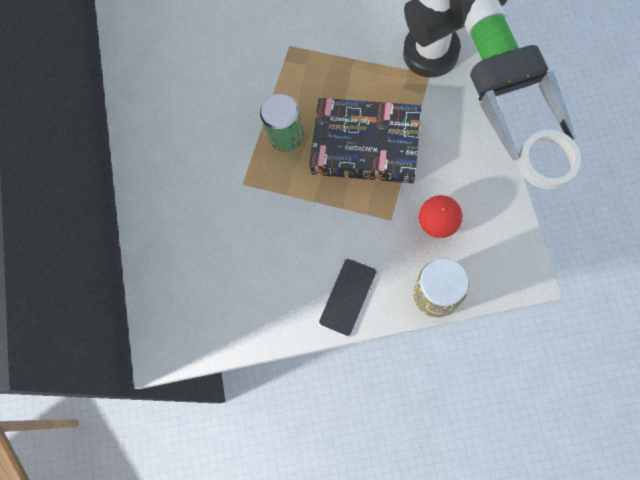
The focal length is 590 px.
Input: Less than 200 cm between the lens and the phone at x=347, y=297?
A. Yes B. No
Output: A. Yes
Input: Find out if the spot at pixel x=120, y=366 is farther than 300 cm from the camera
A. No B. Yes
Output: A. No
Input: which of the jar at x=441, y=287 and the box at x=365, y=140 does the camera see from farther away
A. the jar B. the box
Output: B. the box
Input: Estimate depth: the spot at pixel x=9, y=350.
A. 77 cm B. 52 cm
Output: A. 77 cm
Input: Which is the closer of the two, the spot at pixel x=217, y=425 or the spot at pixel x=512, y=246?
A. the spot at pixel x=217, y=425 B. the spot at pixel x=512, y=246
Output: B. the spot at pixel x=512, y=246
